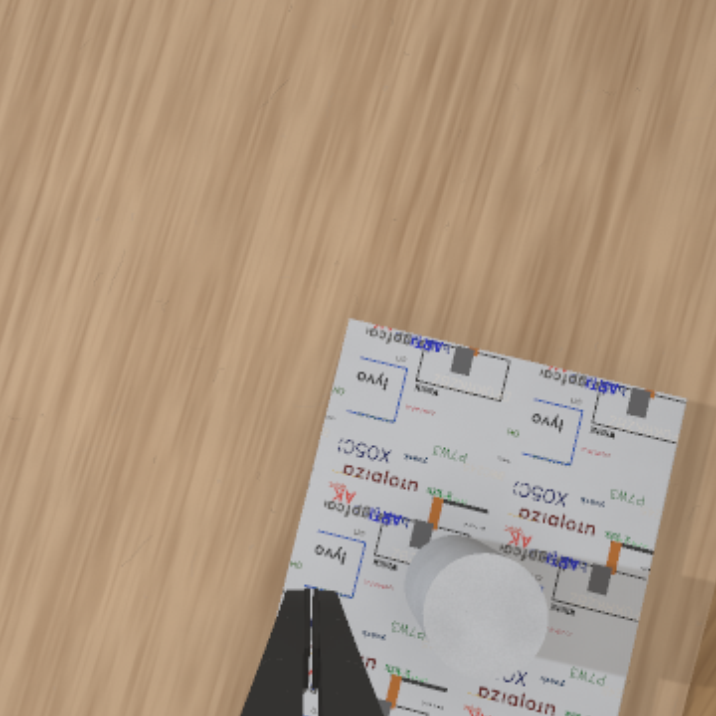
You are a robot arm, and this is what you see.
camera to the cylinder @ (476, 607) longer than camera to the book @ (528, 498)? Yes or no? No
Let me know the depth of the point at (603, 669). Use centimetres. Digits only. 31.3
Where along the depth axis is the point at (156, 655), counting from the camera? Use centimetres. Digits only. 31.5
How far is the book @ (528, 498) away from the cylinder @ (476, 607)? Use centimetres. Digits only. 7.6
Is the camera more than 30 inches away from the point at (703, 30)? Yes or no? No
